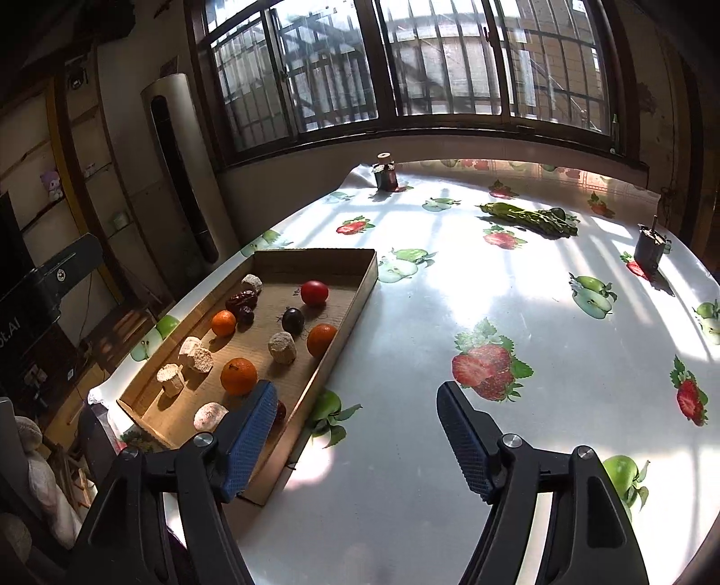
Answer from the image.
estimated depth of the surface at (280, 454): 16.7 cm
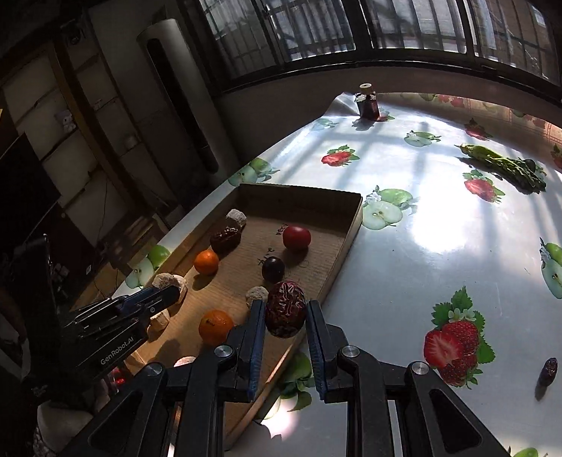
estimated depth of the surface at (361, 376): 6.1 cm
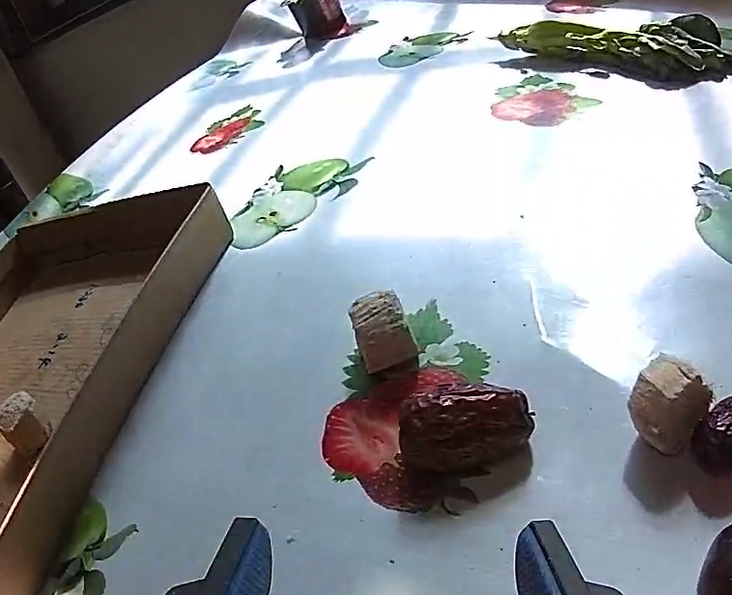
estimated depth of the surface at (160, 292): 27.5 cm
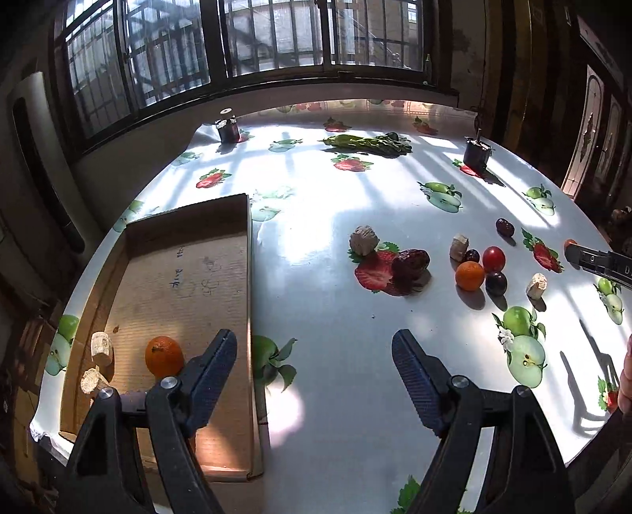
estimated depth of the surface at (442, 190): 34.1 cm
